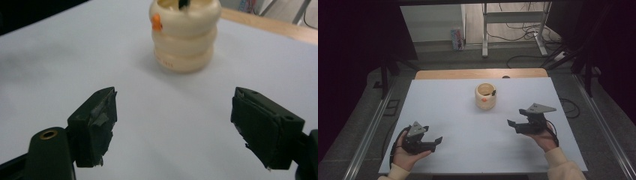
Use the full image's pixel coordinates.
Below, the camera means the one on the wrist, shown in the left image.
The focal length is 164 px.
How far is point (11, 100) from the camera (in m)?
0.267
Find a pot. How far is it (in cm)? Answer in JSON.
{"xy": [184, 35], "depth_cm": 21.3}
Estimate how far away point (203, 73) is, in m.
0.265
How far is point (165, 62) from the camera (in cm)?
26.0
